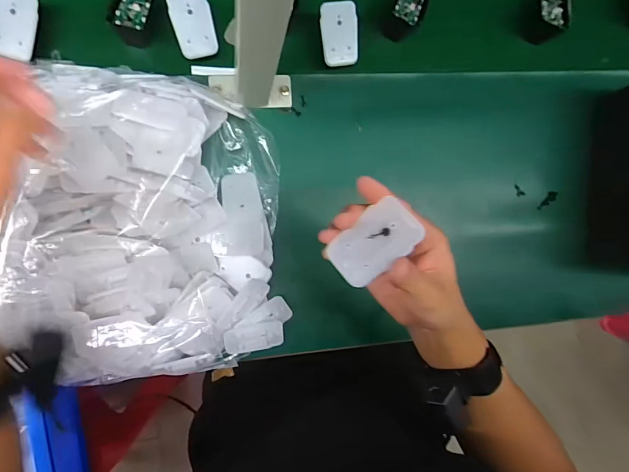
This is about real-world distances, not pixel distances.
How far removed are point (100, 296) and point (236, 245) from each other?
15.0 cm

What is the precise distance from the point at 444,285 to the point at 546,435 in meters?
0.218

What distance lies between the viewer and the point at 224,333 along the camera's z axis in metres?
0.425

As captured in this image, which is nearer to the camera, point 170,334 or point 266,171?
point 170,334

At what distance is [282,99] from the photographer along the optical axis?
45.8 cm

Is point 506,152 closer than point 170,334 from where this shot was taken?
No

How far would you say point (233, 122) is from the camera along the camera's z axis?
1.440 feet

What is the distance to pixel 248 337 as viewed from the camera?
43.6 cm

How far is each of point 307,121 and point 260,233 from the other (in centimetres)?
15.3

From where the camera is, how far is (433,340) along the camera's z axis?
36.1 cm

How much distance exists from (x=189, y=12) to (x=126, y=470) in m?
1.185

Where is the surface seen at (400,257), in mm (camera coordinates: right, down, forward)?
(62, 16, 283)

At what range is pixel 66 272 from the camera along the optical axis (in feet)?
1.149

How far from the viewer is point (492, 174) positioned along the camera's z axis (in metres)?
0.713

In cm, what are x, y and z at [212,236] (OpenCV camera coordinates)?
(-12.0, 0.1, 42.4)

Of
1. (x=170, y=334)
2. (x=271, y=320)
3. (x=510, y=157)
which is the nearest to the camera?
(x=170, y=334)

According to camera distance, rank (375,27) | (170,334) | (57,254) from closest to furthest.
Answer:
1. (57,254)
2. (170,334)
3. (375,27)

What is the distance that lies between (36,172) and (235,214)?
19.6cm

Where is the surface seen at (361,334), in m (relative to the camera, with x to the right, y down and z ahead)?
(0.055, 0.121, 0.461)

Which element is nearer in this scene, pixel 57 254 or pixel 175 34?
pixel 57 254

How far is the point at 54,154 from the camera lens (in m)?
0.334

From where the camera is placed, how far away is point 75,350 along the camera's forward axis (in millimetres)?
370

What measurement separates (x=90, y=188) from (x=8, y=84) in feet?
0.412
